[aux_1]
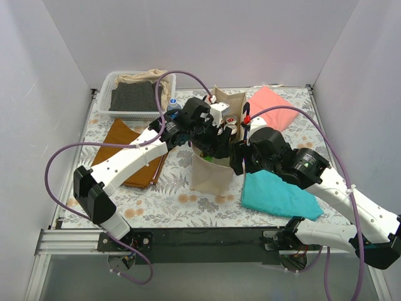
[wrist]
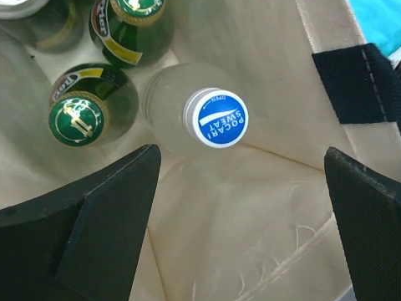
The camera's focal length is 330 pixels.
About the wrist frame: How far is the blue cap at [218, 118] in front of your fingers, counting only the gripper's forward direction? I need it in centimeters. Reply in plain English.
The blue cap at [218, 118] is 2.0 cm ahead.
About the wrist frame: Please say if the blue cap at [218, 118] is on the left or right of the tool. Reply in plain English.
The blue cap at [218, 118]? left.
